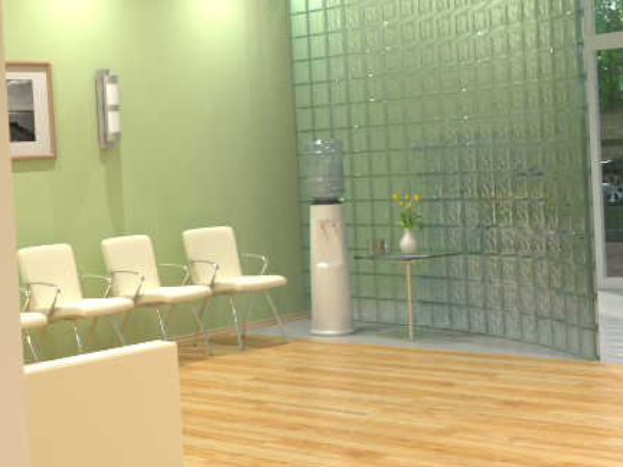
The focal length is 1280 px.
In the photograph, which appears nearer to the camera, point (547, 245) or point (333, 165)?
point (547, 245)

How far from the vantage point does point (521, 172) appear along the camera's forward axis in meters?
9.14

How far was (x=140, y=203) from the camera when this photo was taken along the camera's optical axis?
9614 millimetres

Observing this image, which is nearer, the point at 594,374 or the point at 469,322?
the point at 594,374

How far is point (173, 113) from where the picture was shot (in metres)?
9.88

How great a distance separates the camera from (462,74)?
31.7 ft

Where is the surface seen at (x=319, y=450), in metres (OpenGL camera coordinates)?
(0.03, -1.04, -6.18)

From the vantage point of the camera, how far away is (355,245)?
35.0 feet

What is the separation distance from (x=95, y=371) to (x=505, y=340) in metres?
5.34

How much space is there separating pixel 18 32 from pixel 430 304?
12.5ft

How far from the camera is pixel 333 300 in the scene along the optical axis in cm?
995

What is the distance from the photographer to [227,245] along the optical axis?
999cm

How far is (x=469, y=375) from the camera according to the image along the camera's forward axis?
8.05 metres

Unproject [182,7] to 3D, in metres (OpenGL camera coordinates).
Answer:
(-1.01, 1.77, -9.96)

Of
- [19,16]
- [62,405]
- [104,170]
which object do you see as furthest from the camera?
[104,170]

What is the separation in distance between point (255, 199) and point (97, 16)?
219 centimetres

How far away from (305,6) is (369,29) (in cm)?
74

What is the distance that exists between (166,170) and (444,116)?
7.05 ft

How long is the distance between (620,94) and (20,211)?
19.4 ft

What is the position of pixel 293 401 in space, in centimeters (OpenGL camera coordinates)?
(-11, -96, -741)

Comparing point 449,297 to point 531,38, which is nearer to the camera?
point 531,38

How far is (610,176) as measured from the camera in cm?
1216

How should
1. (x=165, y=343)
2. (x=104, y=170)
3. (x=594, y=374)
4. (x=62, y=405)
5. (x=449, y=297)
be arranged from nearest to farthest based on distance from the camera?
(x=62, y=405)
(x=165, y=343)
(x=594, y=374)
(x=104, y=170)
(x=449, y=297)
